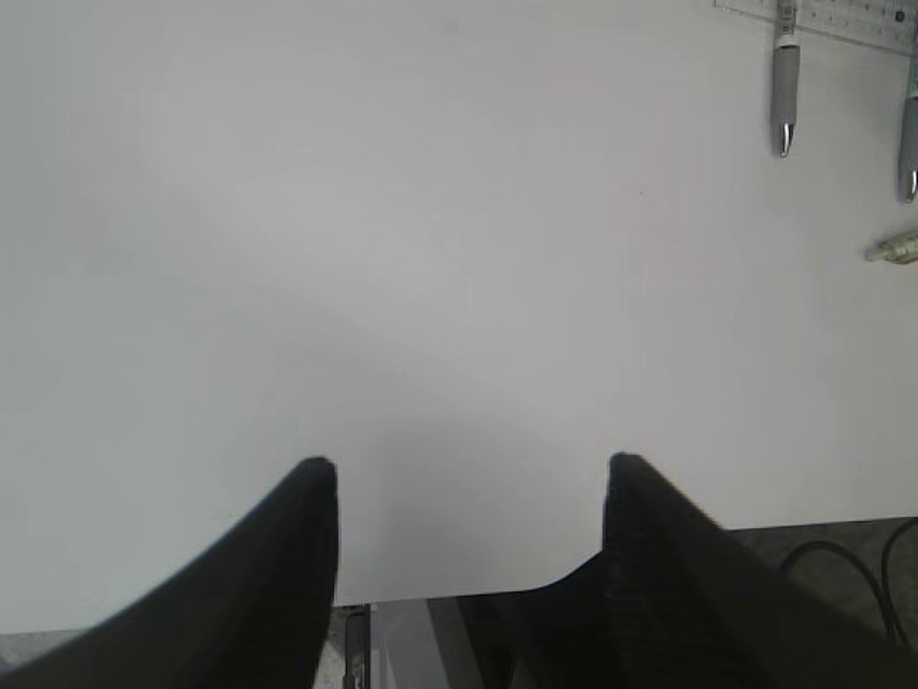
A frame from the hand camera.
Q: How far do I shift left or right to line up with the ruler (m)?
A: Right: 0.217 meters.
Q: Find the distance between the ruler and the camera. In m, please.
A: 0.378 meters.
